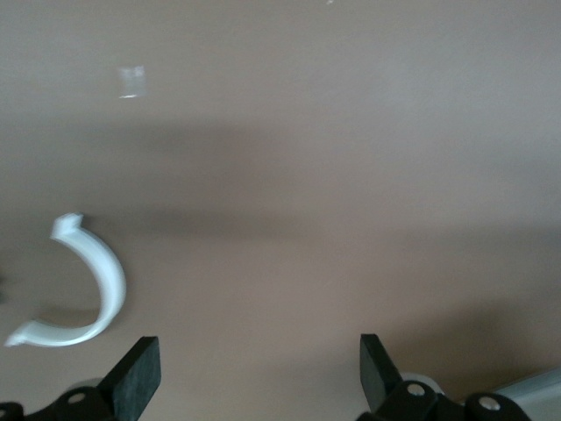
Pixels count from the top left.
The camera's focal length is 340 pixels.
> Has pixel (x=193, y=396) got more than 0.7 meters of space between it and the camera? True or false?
False
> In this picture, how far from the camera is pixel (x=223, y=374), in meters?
About 0.465 meters
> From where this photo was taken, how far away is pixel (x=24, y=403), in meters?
About 0.486 meters
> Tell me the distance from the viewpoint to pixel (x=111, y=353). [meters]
About 0.456 meters
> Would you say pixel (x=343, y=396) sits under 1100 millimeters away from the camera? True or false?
True
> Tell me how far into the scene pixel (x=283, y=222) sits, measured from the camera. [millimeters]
About 393 millimeters
